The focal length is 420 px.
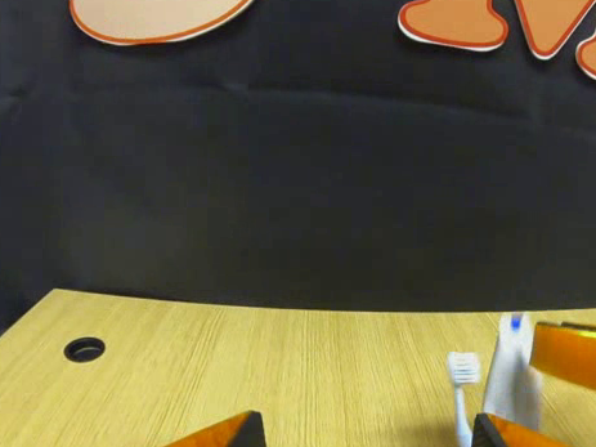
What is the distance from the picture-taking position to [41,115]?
0.470 m

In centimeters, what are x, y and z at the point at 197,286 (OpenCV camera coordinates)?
(-14.2, 9.7, 55.7)

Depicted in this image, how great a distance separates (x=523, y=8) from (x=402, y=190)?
11.71 inches

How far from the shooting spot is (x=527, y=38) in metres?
0.383

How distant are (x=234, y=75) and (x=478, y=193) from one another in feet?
1.083

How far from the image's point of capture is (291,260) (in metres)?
0.527

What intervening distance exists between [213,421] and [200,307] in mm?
223

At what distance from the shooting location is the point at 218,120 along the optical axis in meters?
0.464

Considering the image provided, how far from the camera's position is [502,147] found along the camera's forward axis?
1.433 ft

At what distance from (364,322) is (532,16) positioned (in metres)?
0.487

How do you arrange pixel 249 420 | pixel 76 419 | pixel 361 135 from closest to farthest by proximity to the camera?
pixel 249 420, pixel 76 419, pixel 361 135

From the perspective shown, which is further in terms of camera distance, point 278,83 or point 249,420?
point 278,83

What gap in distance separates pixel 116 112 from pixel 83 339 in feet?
1.046

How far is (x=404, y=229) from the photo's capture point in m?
0.496

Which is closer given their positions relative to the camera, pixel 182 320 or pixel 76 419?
pixel 76 419

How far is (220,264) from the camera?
1.772ft

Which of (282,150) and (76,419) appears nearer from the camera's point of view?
(76,419)

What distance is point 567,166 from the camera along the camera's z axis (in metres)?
0.437

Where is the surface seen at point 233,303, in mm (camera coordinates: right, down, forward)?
(-92, 124, 562)

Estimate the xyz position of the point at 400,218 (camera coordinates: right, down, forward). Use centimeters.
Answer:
(12.5, -0.8, 48.9)

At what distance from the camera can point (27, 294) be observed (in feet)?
1.852

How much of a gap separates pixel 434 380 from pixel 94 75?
58.0cm

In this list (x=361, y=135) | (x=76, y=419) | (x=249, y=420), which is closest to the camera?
(x=249, y=420)
